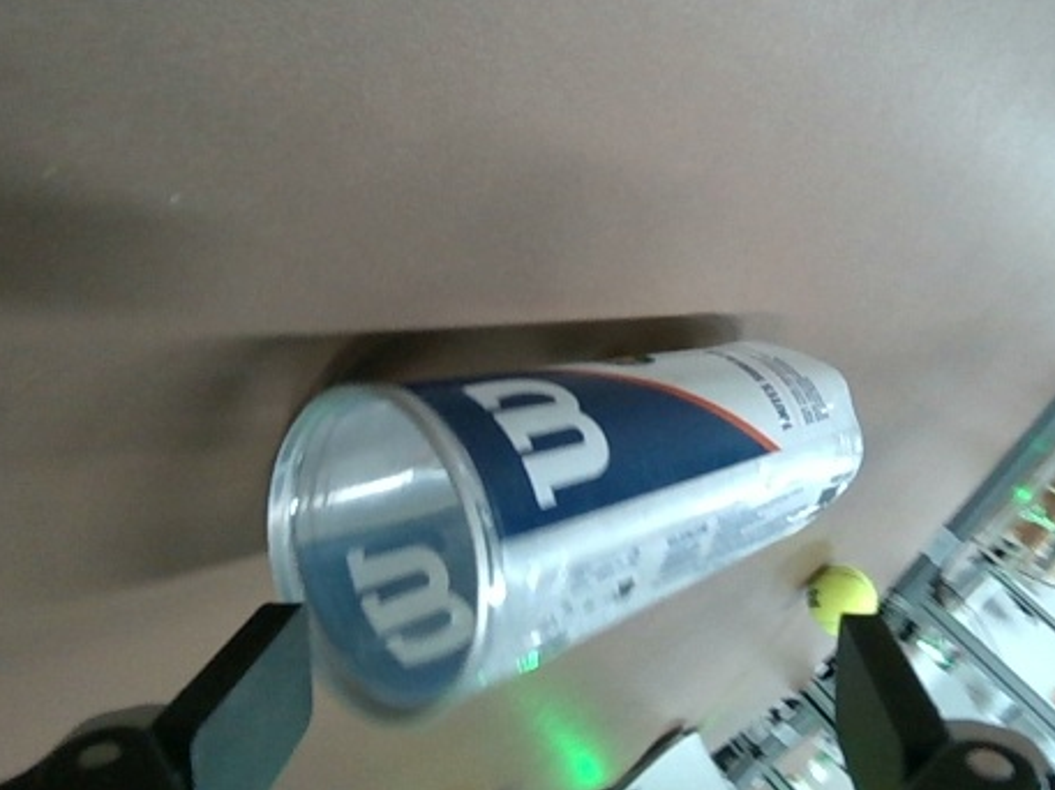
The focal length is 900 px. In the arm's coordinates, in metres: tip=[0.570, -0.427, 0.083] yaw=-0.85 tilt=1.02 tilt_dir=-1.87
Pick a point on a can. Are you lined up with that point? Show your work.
Can: at (578, 509)
Where the gripper would land if lowered vertically: (486, 553)
Error right in the image ≈ 0.023 m
Error up in the image ≈ -0.009 m (as if seen from straight overhead; perspective puts the point's pixel above the landing spot)
Image right, in the arm's axes = (cos(yaw), sin(yaw)) = (cos(-0.85), sin(-0.85)) = (0.660, -0.751)
Image up, in the arm's axes = (-sin(yaw), cos(yaw)) = (0.751, 0.660)
Move = error right × image right + error up × image up = 0.023 × (0.660, -0.751) + (-0.009) × (0.751, 0.660) = (0.008, -0.023) m
New position = tip + move = (0.570, -0.427) + (0.008, -0.023) = (0.578, -0.450) m
Length of the move = √(0.008² + (-0.023)²) = 0.024 m
Lined up (within 0.02 m)? 0.024 ≥ 0.02, so no
